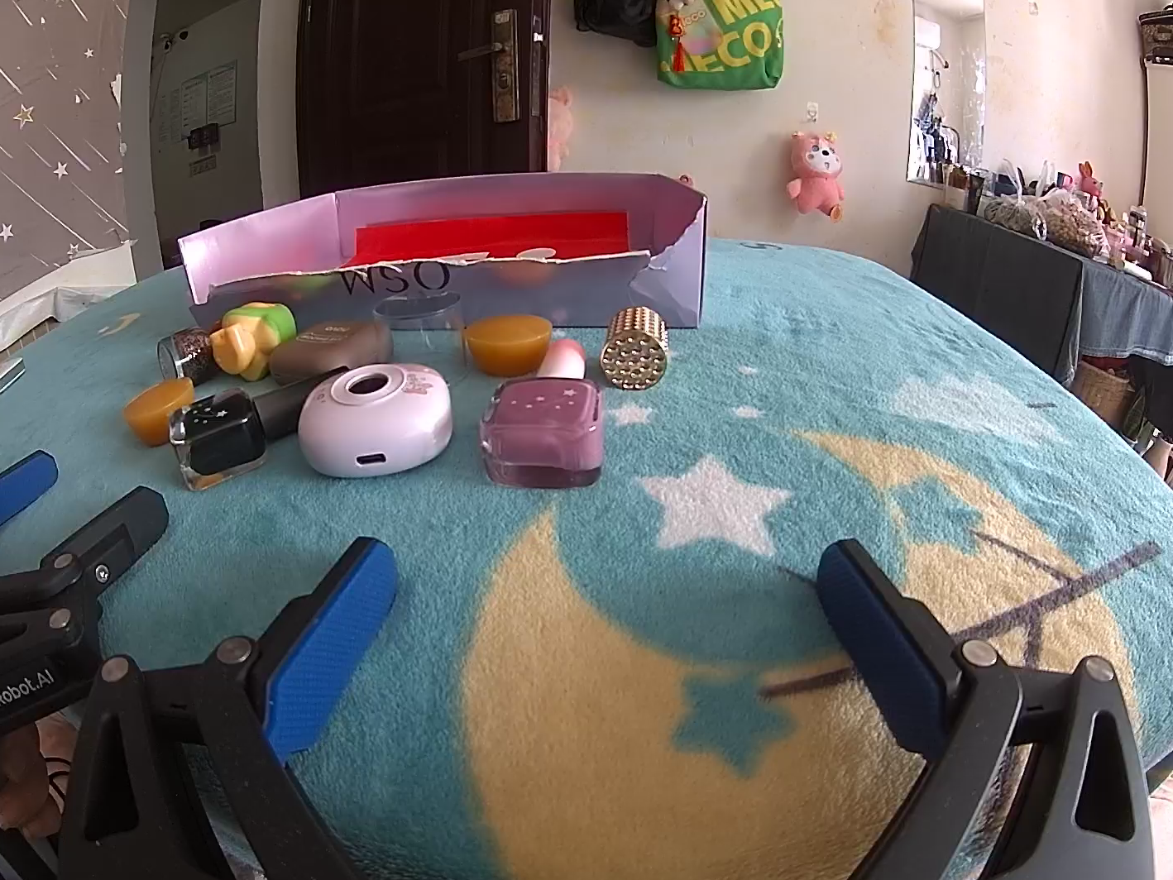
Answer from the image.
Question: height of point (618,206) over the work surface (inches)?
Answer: Relative to the work surface, the height of point (618,206) is 1.5in.

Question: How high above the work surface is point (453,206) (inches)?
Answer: Point (453,206) is 1.6in above the work surface.

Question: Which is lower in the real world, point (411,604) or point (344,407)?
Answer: The one that's lower is point (411,604).

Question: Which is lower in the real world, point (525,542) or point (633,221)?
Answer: Of point (525,542) and point (633,221), point (525,542) is lower.

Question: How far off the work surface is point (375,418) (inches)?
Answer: Point (375,418) is 0.8in above the work surface.

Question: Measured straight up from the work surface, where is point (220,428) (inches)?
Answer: Relative to the work surface, the height of point (220,428) is 0.7in.

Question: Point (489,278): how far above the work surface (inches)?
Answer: Relative to the work surface, the height of point (489,278) is 1.1in.

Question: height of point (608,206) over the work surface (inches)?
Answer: Measured up from the work surface, point (608,206) is at 1.5in.

